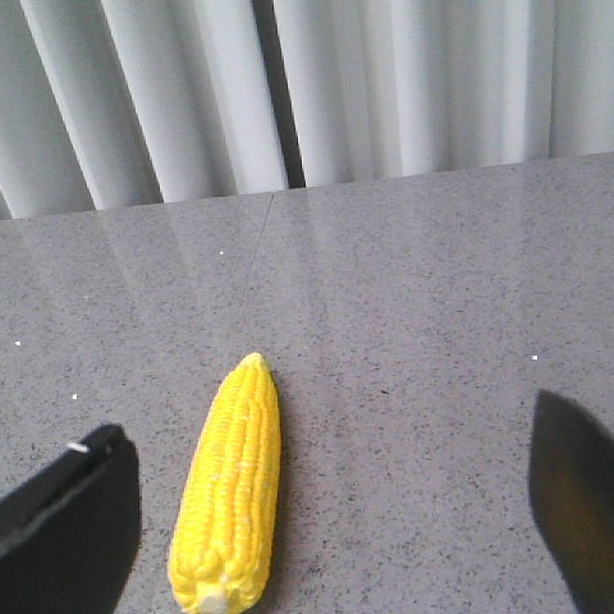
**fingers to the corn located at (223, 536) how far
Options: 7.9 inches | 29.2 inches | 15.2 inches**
7.9 inches

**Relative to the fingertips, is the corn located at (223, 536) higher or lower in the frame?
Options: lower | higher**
lower

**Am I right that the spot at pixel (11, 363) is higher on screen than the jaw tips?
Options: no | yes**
yes

